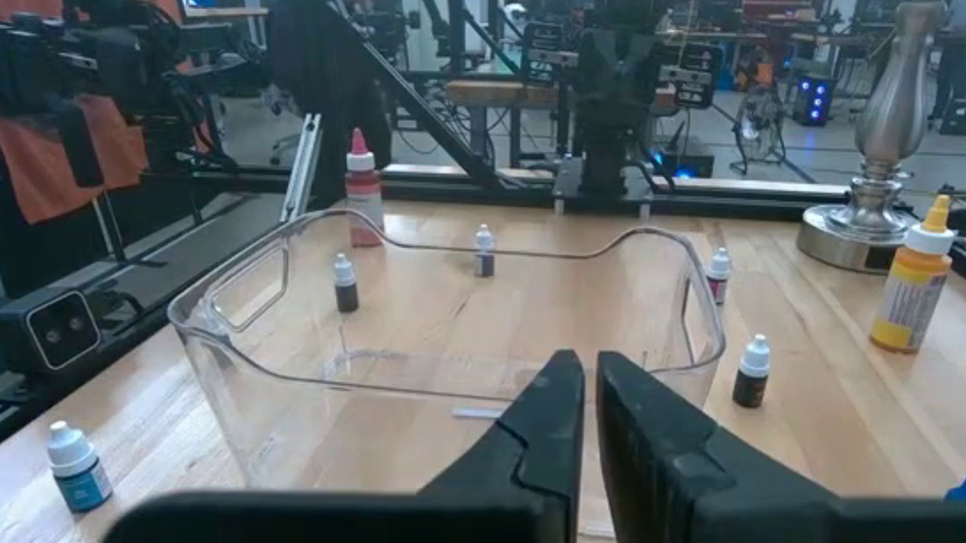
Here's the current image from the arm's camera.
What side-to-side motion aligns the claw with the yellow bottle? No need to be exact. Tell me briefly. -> Best guess: 0.27 metres to the right.
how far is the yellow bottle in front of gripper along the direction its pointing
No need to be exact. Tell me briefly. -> 0.29 metres.
